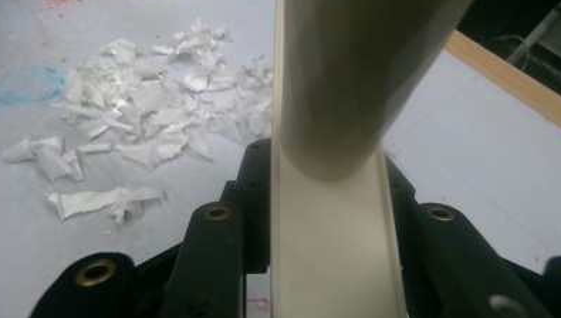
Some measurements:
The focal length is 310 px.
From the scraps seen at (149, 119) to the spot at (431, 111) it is 25.8 centimetres.
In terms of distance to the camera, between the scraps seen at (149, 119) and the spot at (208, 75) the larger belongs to the spot at (208, 75).
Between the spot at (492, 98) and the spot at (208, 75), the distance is 29.6 centimetres.
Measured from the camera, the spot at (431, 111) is 29.9 centimetres away.
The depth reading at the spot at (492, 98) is 32.3 centimetres.
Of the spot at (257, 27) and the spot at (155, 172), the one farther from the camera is the spot at (257, 27).
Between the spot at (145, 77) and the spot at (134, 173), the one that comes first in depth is the spot at (134, 173).
